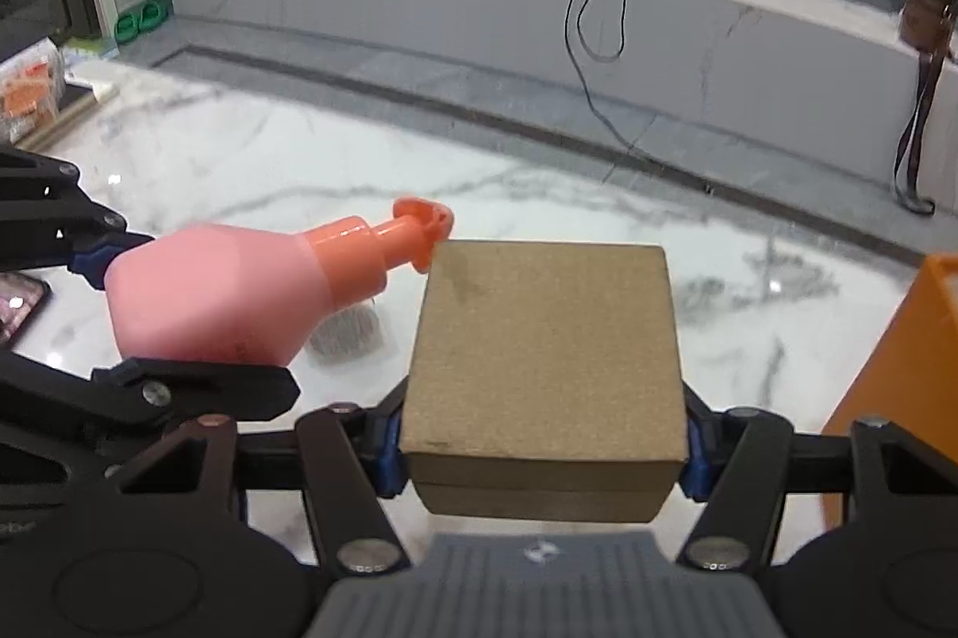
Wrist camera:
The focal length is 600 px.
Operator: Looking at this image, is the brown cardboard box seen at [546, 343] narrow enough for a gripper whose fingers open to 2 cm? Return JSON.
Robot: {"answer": false}
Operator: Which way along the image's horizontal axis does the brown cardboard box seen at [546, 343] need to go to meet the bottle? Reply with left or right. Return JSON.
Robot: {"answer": "left"}
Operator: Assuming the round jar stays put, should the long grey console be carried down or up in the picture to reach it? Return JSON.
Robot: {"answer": "down"}
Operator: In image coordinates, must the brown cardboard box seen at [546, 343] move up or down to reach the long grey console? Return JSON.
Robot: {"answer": "up"}
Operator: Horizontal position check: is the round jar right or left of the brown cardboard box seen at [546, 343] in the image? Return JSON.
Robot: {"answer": "left"}
